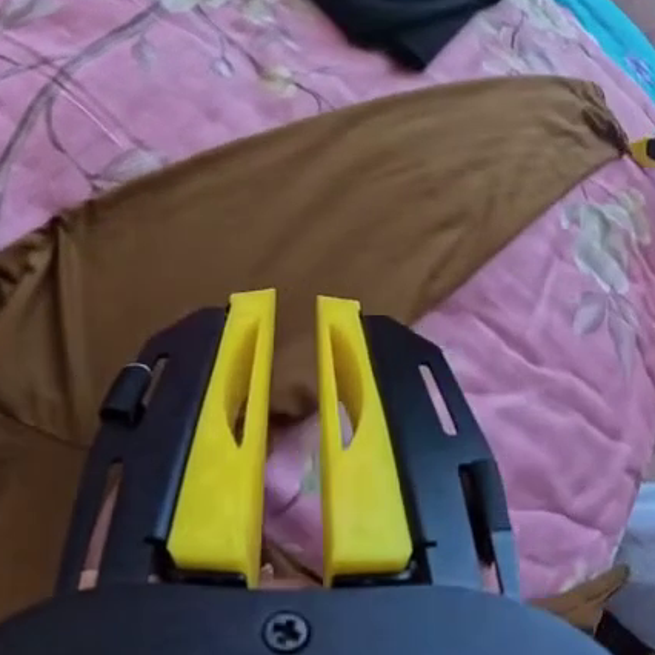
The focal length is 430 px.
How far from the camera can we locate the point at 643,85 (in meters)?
0.473

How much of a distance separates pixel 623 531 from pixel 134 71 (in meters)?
0.480

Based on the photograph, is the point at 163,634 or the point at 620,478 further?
the point at 620,478

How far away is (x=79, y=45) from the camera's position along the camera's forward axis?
19.3 cm

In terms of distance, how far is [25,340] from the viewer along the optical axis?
0.163 metres

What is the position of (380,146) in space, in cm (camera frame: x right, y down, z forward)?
(3.5, -11.4, 25.8)

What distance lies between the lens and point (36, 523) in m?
0.152

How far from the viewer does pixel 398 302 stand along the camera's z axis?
9.32 inches

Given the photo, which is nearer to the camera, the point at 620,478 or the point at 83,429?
the point at 83,429

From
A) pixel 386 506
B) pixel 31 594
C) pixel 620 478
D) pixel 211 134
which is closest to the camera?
pixel 386 506

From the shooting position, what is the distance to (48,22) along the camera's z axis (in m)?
0.186

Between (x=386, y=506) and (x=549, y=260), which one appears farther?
(x=549, y=260)

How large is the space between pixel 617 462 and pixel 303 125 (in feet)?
1.082

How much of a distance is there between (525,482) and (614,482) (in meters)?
0.104

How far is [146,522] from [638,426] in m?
0.377

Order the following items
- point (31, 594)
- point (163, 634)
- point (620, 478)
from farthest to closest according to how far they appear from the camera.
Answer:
point (620, 478), point (31, 594), point (163, 634)

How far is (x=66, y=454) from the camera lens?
162mm

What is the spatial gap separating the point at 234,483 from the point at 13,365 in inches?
5.81

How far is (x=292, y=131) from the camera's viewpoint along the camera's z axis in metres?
0.238

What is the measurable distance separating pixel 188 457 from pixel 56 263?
15.1cm

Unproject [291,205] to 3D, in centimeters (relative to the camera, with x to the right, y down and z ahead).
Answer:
(-1.9, -6.6, 22.8)

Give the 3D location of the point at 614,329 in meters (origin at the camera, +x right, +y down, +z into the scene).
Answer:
(0.231, 0.005, 0.307)

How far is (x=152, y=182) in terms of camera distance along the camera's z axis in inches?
7.89
